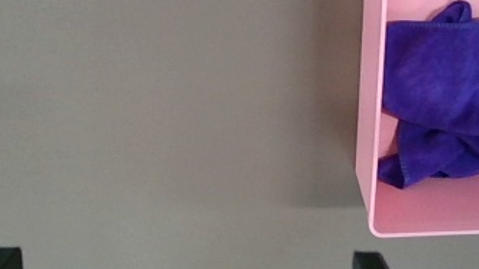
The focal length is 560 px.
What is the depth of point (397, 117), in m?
0.610
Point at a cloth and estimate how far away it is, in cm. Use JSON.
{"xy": [456, 94], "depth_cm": 58.5}
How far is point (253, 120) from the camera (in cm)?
61.5
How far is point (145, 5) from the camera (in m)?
0.572
